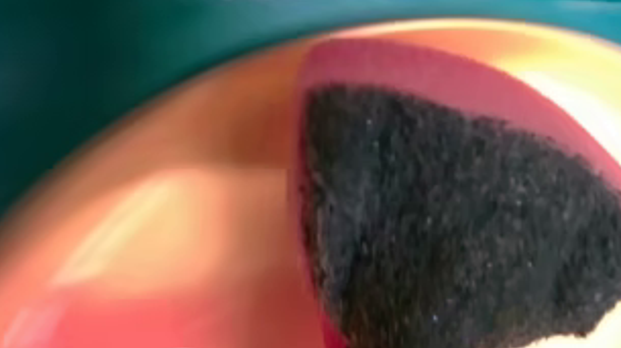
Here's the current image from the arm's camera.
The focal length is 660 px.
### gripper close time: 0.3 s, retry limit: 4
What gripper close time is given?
The gripper close time is 0.3 s.

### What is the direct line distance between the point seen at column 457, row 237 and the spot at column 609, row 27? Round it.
8 cm

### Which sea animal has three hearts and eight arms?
An octopus

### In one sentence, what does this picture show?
A close-up of a wedge-like object with a dark, rough face and a pink edge, against a shiny orange curved surface with a teal background behind it.

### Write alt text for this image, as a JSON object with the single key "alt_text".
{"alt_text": "Close-up of a black, rough-faced object with a pink rim on a glossy orange curved surface"}

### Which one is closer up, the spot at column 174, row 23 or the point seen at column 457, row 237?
the point seen at column 457, row 237

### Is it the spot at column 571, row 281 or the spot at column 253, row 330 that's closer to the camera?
the spot at column 571, row 281

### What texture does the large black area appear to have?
Rough and fuzzy

